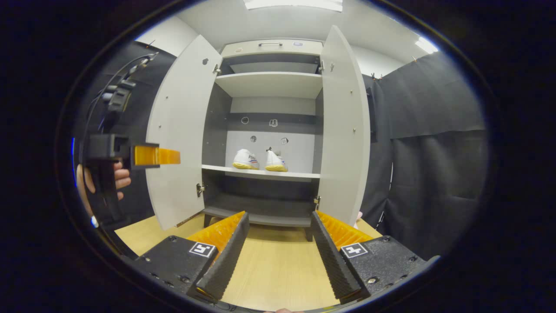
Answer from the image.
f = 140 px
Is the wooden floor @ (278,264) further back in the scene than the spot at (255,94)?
nope
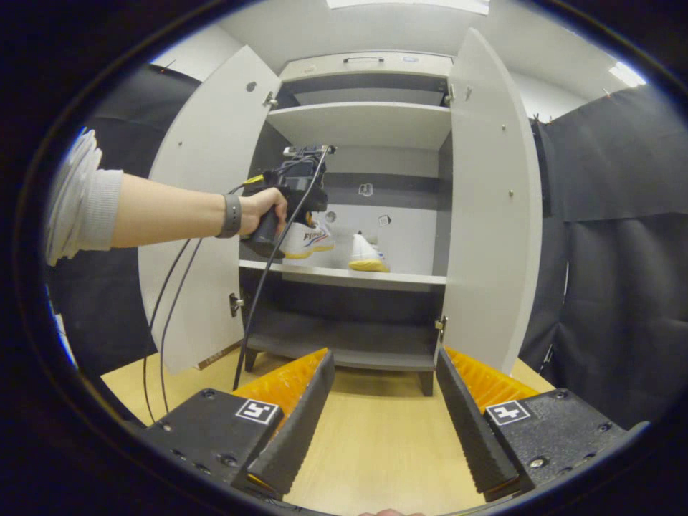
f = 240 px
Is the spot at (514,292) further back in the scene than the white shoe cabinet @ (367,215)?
nope
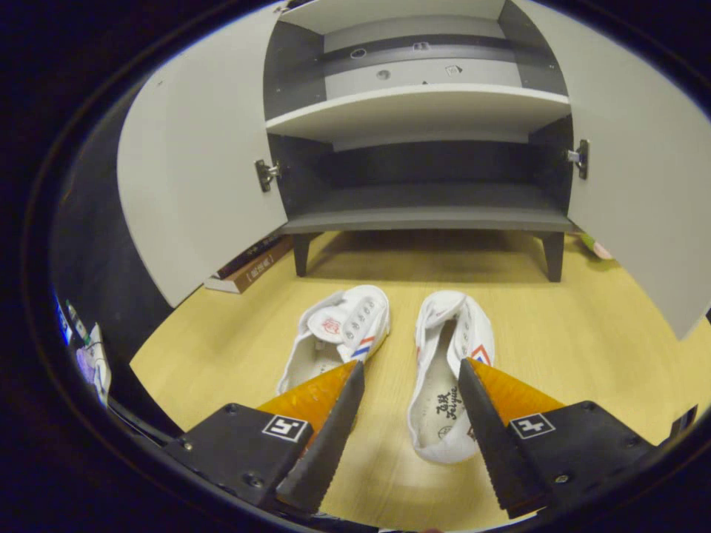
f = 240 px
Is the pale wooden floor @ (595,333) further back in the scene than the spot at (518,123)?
nope
